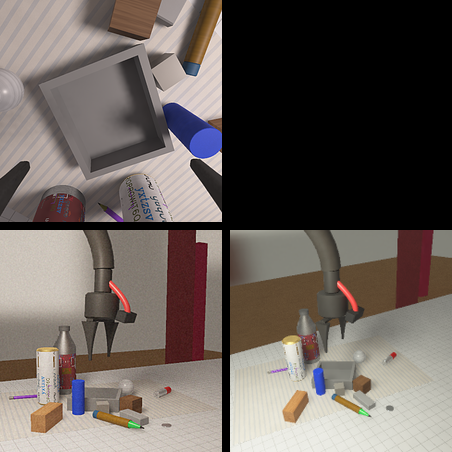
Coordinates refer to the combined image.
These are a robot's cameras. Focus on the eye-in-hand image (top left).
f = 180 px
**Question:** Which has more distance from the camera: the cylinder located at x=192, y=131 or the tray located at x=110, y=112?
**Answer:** tray

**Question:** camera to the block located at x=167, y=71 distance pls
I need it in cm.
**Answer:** 17.4

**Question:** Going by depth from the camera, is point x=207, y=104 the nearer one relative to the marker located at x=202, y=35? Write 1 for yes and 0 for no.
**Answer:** 0

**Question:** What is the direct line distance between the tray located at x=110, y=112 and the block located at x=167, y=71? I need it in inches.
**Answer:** 2.9

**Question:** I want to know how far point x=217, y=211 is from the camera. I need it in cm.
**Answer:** 27.0

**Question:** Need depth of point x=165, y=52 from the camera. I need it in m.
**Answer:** 0.193

